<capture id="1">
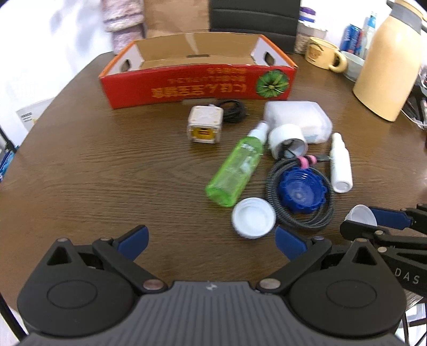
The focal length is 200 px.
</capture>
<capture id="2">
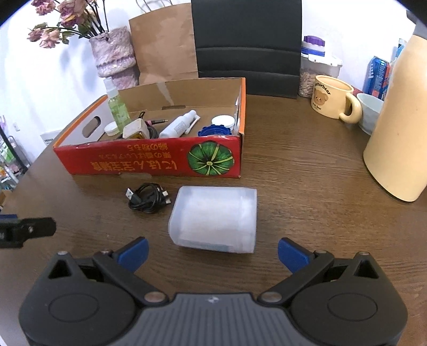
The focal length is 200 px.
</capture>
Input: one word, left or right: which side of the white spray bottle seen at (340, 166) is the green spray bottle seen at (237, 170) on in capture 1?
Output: Left.
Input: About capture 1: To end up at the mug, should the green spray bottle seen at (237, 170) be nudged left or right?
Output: Right.
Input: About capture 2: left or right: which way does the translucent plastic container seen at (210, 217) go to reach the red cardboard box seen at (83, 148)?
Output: Left.
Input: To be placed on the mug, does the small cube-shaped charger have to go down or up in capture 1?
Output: Up.
